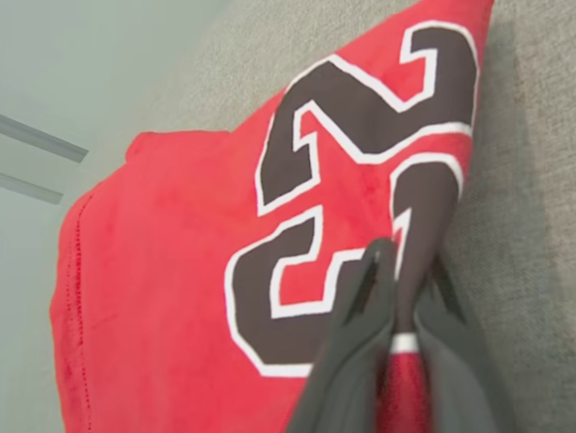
Query: how far away is the point at (101,274) from the camera in this shot
Result: ~234 mm
Query: Estimate how far the point at (135,253) lies from the point at (277,77) in the physical scene.
Result: ~127 mm
Query: From this vantage point, how far off is the point at (366,57)?
Result: ~137 mm
Query: So how far away from us is the point at (22,178) in this picture?
Result: ~1182 mm
Query: Check if the point at (237,292) is closer to camera than the point at (277,77). Write 1 for yes and 0 for no.
Result: 1
